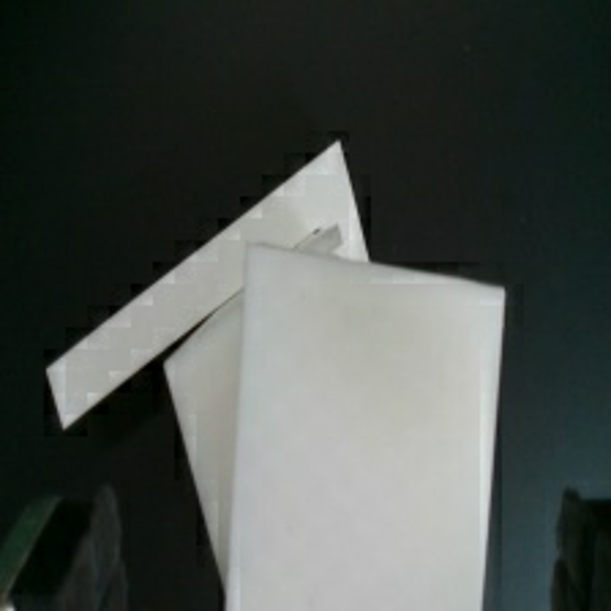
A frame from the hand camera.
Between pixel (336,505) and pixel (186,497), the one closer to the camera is pixel (336,505).
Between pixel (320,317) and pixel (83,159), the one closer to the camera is pixel (320,317).
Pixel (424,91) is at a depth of 26.6 cm.
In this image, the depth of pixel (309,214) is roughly 23.7 cm.
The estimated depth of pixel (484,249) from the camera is 27.2 cm.
